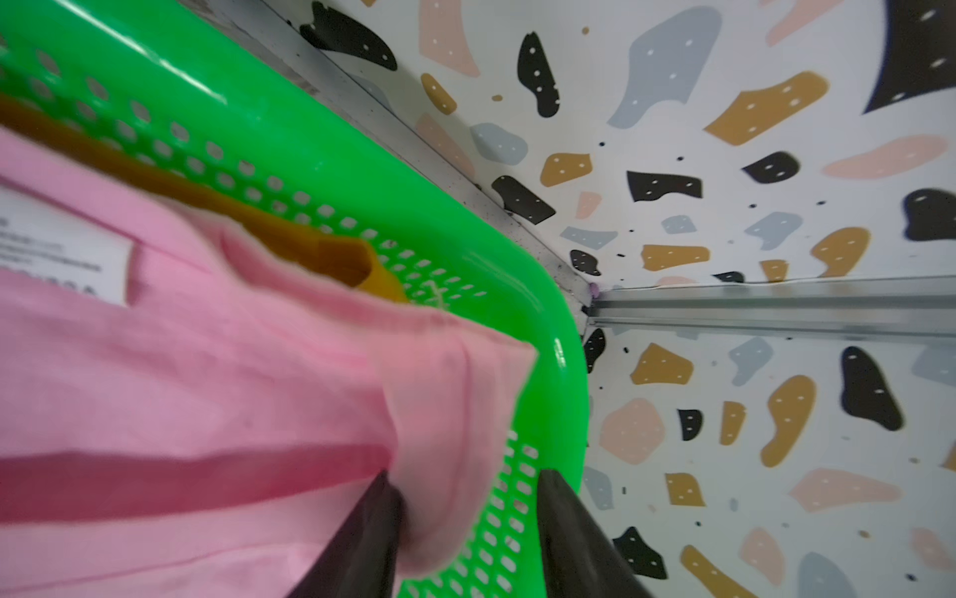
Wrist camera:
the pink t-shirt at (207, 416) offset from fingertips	left: 2.9 inches; up: 0.7 inches; forward: 0.3 inches
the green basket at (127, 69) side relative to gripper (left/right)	left
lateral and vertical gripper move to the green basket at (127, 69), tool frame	left: 2.9 inches; up: 3.8 inches
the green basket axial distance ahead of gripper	0.8 inches
